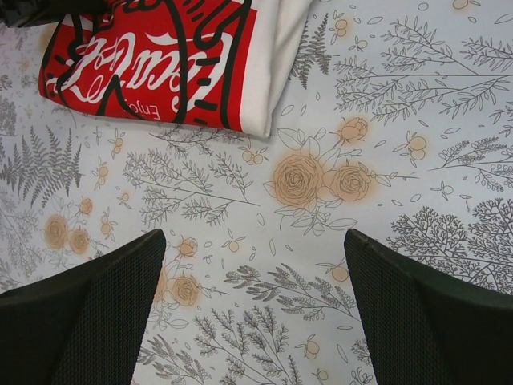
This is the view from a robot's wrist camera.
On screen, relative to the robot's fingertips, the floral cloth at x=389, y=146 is higher.
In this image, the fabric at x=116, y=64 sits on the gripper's left.
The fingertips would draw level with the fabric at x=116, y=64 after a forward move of 0.20 meters.
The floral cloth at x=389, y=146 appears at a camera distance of 0.22 meters.
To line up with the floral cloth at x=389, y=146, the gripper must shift right.
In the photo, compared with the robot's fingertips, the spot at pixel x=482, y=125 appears higher.
